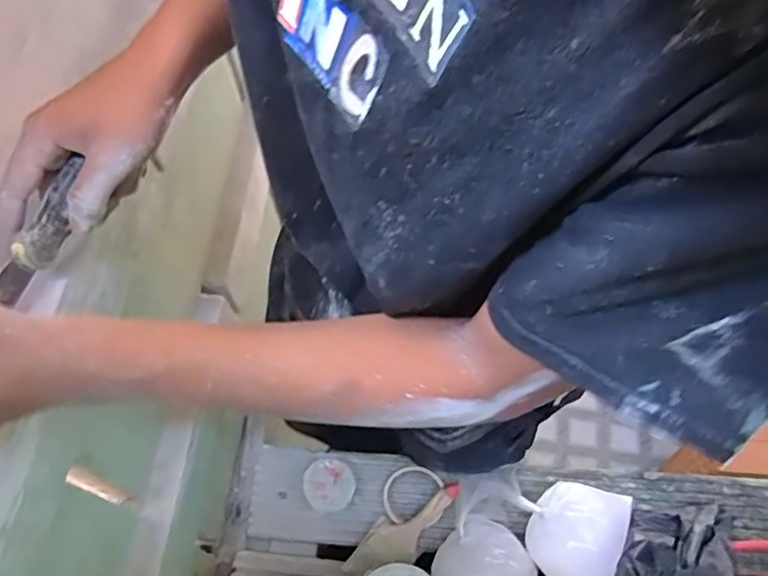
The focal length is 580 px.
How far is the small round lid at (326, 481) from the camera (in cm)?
83.6
